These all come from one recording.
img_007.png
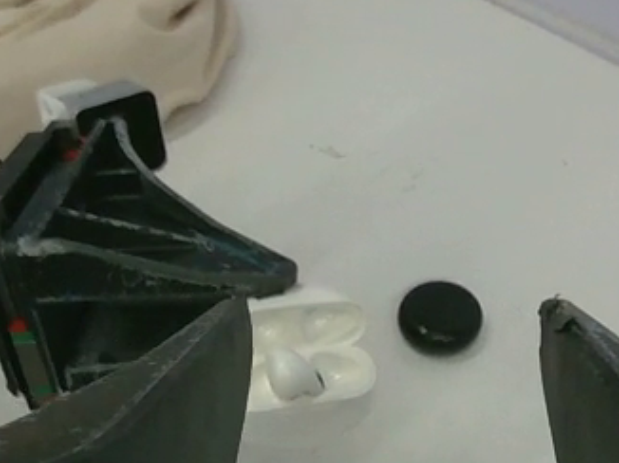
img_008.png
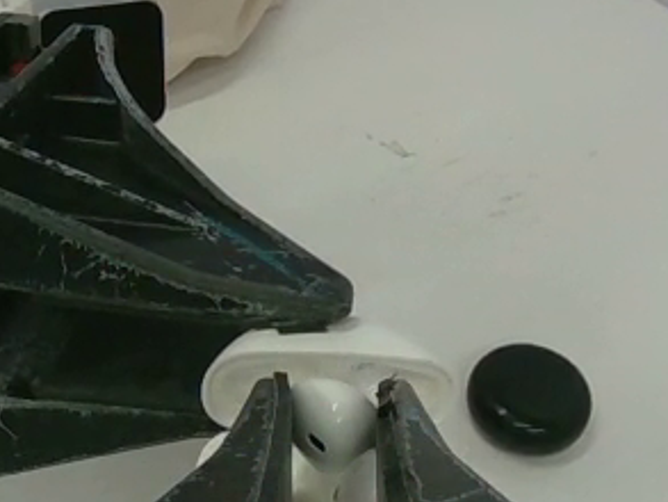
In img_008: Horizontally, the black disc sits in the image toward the right.
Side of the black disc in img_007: right.
